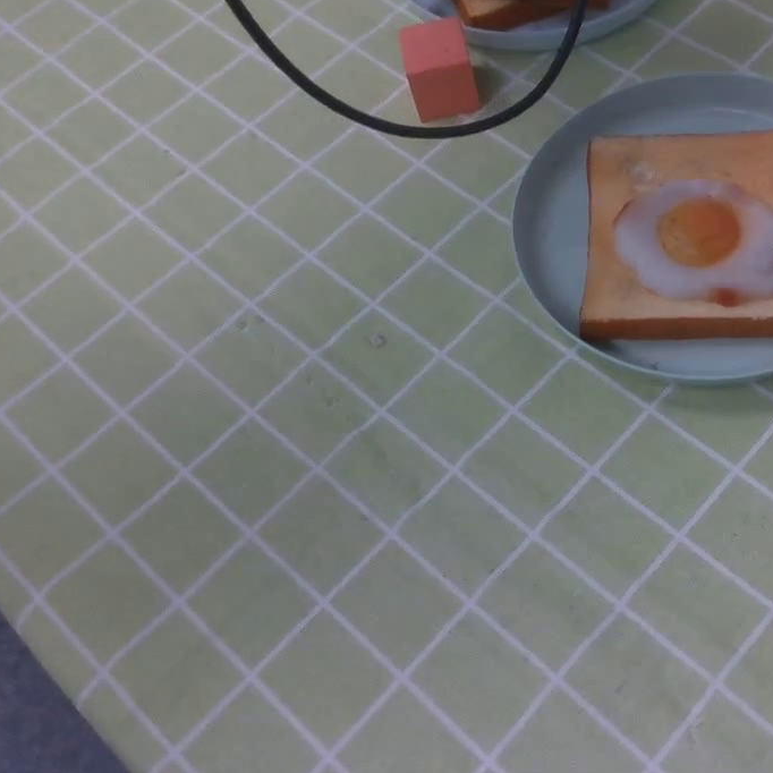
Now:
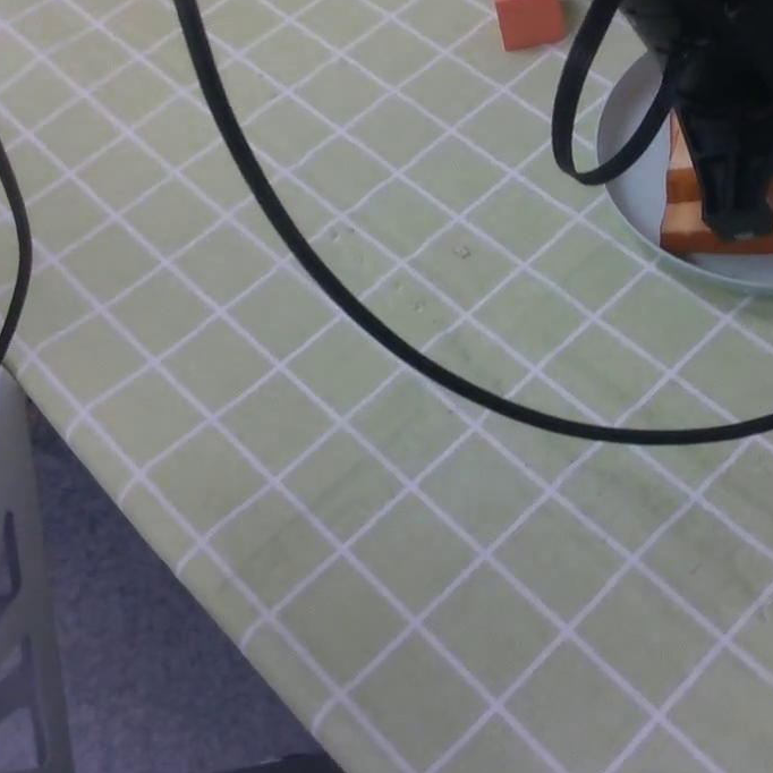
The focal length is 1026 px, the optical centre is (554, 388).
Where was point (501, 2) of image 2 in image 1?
[413, 74]
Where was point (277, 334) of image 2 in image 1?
[181, 437]
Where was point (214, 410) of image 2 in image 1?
[115, 524]
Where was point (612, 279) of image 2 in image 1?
[532, 368]
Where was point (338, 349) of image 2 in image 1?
[246, 452]
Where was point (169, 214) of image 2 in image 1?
[68, 306]
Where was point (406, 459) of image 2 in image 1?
[318, 573]
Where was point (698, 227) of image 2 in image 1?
[618, 312]
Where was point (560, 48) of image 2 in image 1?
[476, 119]
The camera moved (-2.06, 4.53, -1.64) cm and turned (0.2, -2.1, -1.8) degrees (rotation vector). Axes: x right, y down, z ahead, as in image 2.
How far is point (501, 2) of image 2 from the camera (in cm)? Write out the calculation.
Match in image 1: (413, 74)
Lens distortion: small
Corrected for the turn = (413, 74) rotated by (-0.2, 2.1, 1.8) degrees = (461, 76)
Shift in y = 76 - 2 = 74 px
Pixels from centre = 76 - 388 = -312 px
Depth = (focal length * move down - pixels from centre * move ahead) / shift = (1026 * 4.53 - (-312) * (-1.64)) / 74 = (4647.78 - 511.68) / 74 = 4136.1 / 74 = 55.9 cm
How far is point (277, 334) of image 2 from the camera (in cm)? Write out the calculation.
Match in image 1: (181, 437)
Lens distortion: small
Corrected for the turn = (181, 437) rotated by (-0.2, 2.1, 1.8) degrees = (222, 429)
Shift in y = 429 - 334 = 95 px
Pixels from centre = 429 - 388 = 41 px
Depth = (focal length * move down - pixels from centre * move ahead) / shift = (1026 * 4.53 - 41 * (-1.64)) / 95 = (4647.78 - (-67.24)) / 95 = 4715.02 / 95 = 49.6 cm
